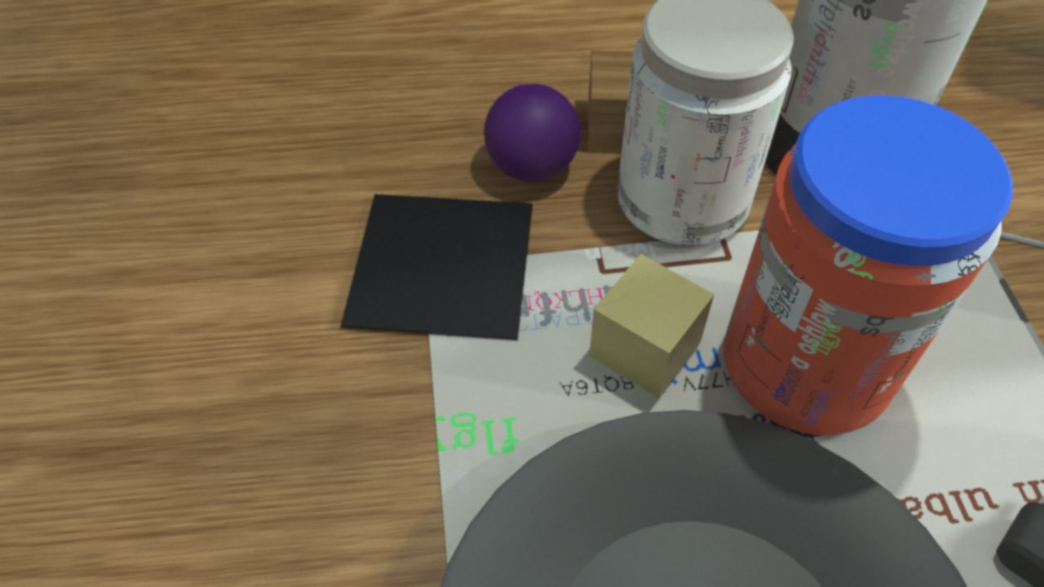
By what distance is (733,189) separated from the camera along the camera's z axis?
45.5 centimetres

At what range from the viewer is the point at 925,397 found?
1.426 ft

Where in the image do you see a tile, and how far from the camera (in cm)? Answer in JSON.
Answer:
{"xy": [441, 267], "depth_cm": 48.2}

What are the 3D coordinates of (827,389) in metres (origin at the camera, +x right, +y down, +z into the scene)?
(0.135, 0.042, 0.384)

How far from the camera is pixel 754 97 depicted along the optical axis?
0.410 meters

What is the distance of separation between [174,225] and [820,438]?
374 mm

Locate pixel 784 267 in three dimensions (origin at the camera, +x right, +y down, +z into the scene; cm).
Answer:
(10.6, -1.1, 35.1)

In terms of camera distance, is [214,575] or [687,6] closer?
[214,575]

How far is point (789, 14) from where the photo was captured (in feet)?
2.035

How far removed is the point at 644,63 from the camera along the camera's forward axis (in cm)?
42.4

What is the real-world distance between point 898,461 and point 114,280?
16.57 inches

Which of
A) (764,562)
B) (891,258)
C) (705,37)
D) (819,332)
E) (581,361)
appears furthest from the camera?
(581,361)

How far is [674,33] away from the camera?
0.413 m

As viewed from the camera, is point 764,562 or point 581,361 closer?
point 764,562

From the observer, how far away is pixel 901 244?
30.8 centimetres

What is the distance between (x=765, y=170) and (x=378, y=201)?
234 mm

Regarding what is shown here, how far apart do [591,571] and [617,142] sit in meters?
0.263

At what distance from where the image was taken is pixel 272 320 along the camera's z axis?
1.532 ft
